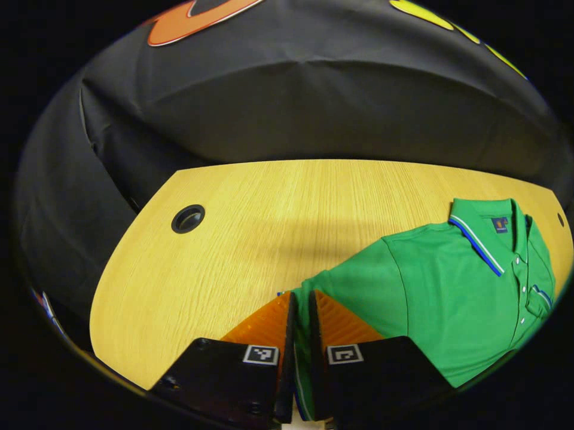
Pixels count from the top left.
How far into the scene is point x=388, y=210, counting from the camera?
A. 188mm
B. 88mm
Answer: A. 188mm
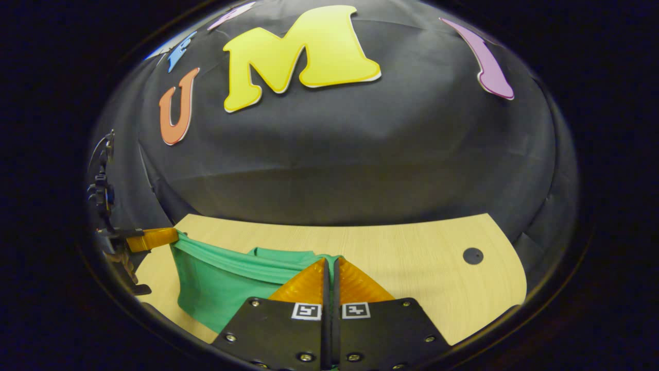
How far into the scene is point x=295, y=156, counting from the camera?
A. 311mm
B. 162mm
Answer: A. 311mm
